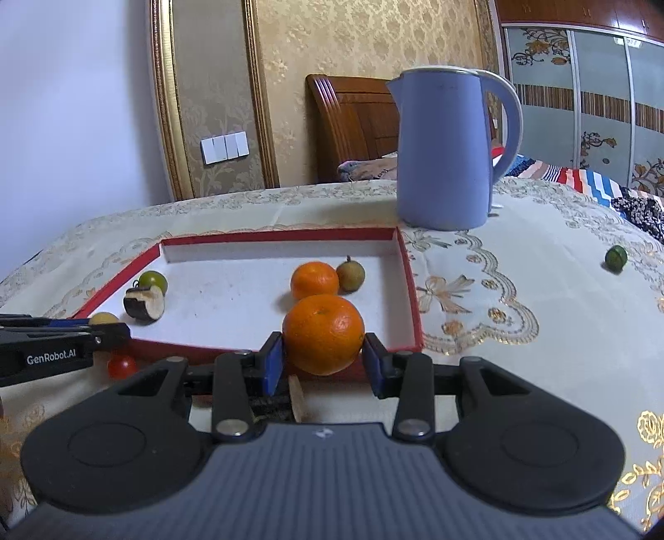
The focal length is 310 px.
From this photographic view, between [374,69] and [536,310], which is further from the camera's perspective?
[374,69]

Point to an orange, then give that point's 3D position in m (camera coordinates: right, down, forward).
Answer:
(323, 333), at (0.000, 0.030, 0.129)

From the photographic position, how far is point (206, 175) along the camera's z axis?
1.02 m

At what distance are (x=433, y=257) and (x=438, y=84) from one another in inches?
9.22

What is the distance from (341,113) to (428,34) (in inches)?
44.76

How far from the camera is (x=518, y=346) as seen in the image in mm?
203

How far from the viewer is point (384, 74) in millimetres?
1449

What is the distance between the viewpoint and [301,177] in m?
1.32

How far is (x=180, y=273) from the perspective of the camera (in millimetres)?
371

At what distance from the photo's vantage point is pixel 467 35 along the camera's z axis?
1.85 metres

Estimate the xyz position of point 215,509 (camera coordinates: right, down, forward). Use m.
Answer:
(-0.017, 0.038, 0.035)

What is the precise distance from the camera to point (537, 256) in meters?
0.32

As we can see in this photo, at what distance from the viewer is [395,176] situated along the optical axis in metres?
1.08

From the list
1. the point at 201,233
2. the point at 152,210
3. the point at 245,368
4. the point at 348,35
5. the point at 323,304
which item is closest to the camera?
the point at 245,368

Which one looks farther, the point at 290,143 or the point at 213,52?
the point at 290,143

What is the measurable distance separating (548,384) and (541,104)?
11.998ft

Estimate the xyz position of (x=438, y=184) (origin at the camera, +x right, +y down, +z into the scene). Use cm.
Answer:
(16.0, -10.9, 40.1)

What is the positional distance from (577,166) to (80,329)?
3780 millimetres
